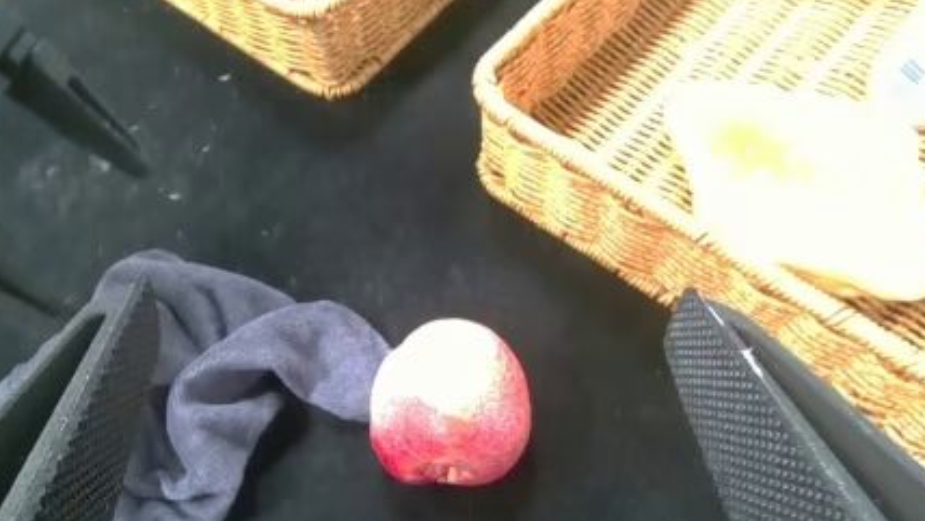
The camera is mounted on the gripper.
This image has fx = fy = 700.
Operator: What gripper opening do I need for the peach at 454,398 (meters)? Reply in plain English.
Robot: The peach at 454,398 has a width of 0.066 meters.
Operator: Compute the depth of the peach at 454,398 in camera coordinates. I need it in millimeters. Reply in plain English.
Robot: The camera is separated from the peach at 454,398 by 275 millimeters.
